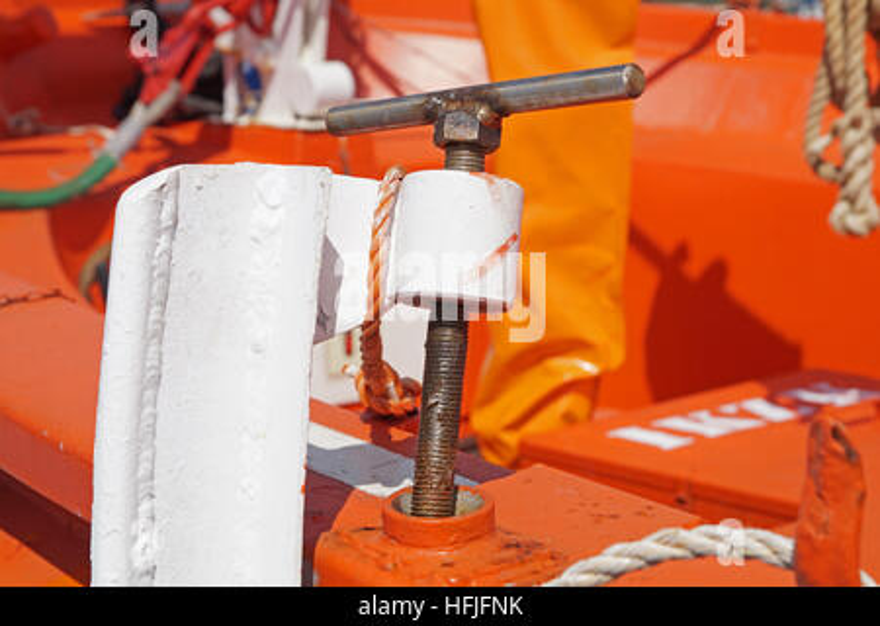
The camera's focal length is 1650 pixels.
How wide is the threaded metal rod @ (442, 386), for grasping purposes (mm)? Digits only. 27
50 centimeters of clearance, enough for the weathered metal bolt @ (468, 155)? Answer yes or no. Yes.
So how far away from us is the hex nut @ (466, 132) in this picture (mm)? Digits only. 1109
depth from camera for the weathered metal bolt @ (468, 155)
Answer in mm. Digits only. 1111
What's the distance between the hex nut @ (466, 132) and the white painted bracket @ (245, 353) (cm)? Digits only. 21.0
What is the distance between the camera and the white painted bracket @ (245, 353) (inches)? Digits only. 43.0
